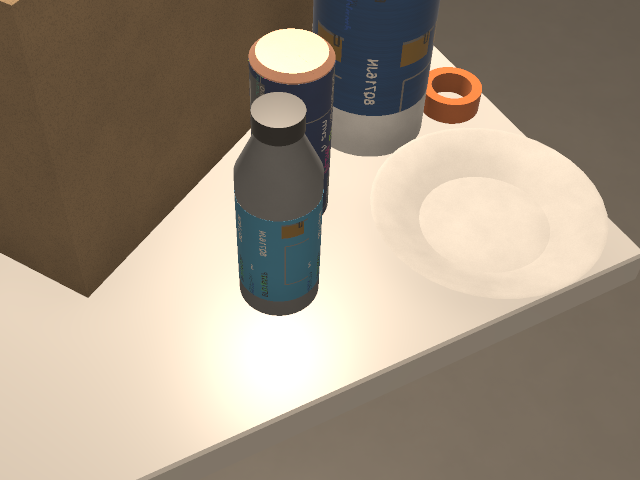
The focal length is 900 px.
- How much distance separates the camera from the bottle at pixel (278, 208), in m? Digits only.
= 0.502
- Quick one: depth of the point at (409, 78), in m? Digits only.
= 0.633
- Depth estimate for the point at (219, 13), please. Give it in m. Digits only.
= 0.586
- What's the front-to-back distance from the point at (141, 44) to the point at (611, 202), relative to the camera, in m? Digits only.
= 1.009
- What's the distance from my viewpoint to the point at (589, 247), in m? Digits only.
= 0.600
